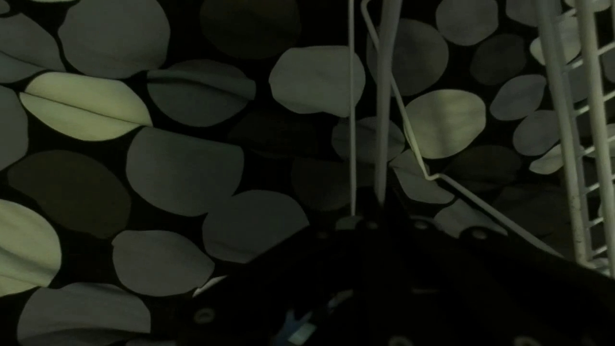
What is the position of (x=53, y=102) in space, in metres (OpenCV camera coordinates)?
(-0.205, -0.057, 0.282)

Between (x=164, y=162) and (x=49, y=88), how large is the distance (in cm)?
10.4

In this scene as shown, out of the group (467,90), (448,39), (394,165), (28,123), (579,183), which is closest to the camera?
(579,183)

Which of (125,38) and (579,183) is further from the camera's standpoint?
(125,38)

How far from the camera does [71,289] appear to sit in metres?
0.339

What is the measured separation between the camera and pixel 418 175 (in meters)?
0.367

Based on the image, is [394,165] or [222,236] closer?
[222,236]

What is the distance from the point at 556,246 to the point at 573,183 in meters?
0.271

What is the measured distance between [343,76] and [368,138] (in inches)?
2.69

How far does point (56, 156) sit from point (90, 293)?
0.461ft

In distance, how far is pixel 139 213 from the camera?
318 millimetres

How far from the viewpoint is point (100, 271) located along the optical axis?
346 millimetres

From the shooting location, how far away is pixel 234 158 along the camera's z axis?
312mm

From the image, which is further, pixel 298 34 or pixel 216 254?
pixel 216 254

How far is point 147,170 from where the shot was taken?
30.3 centimetres

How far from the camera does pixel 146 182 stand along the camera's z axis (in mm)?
306

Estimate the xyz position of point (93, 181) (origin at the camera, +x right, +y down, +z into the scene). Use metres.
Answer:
(-0.187, 0.006, 0.304)

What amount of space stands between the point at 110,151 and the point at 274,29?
0.562ft

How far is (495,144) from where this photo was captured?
37.8 cm

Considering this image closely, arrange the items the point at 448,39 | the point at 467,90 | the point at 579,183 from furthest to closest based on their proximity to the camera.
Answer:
the point at 467,90
the point at 448,39
the point at 579,183

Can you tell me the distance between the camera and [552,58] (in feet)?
0.568

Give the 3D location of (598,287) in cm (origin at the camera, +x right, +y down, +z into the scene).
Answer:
(7.7, 3.0, 9.5)

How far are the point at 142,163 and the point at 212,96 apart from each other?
0.082m
